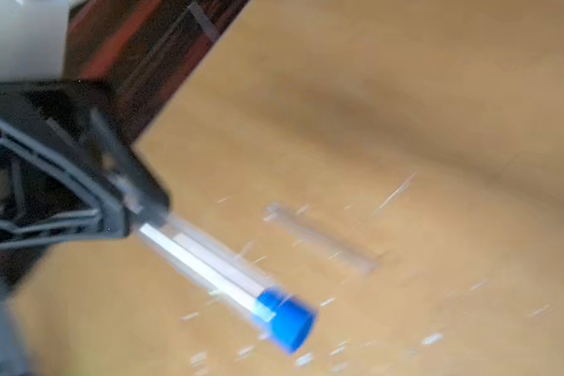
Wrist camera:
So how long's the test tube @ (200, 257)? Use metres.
0.077 metres.

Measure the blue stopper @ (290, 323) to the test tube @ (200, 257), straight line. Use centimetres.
4.6 centimetres.

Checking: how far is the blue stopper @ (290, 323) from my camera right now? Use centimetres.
14.9 centimetres.

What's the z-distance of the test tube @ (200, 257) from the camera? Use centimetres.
16.7 centimetres.

